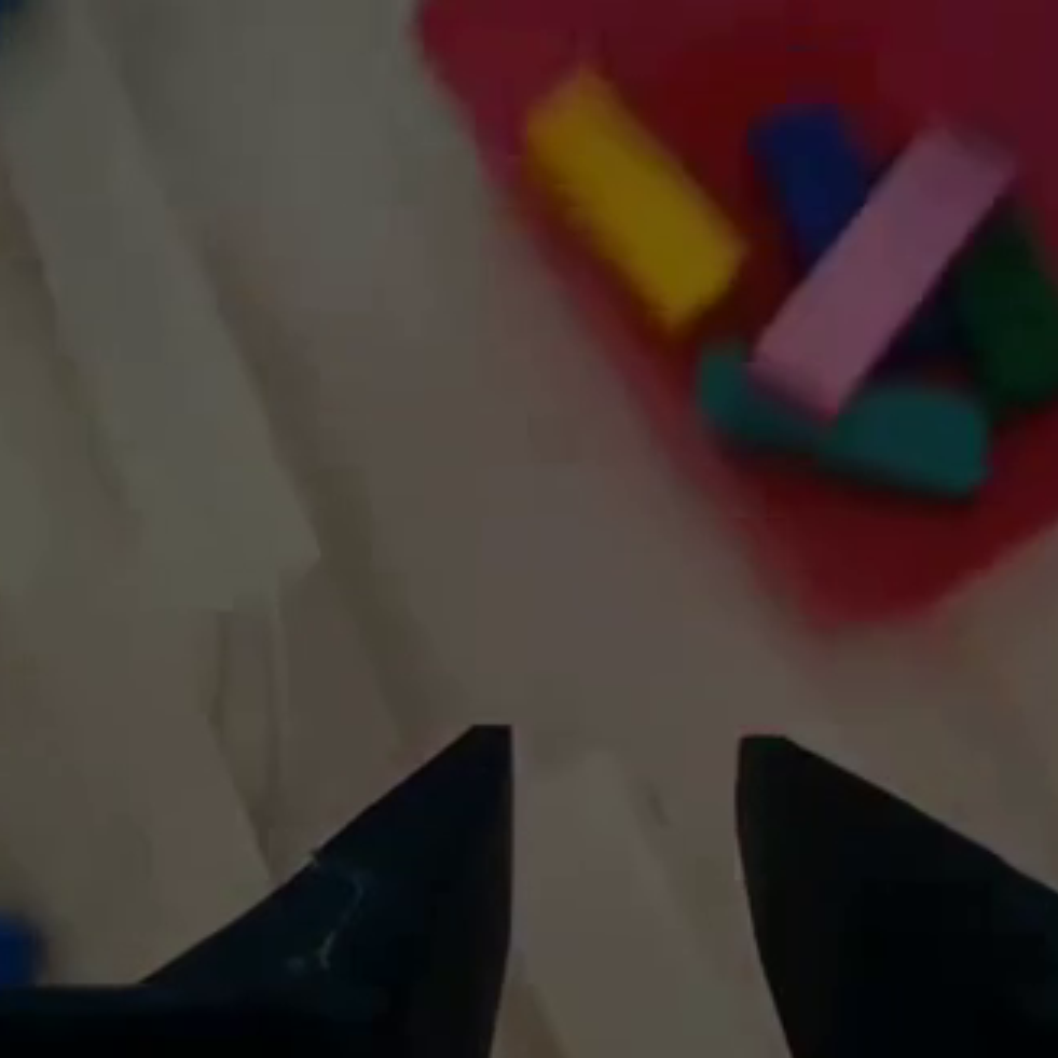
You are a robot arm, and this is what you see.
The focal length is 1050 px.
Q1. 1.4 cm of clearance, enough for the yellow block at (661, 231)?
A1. nope

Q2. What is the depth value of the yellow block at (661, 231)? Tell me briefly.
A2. 27.5 cm, roughly.

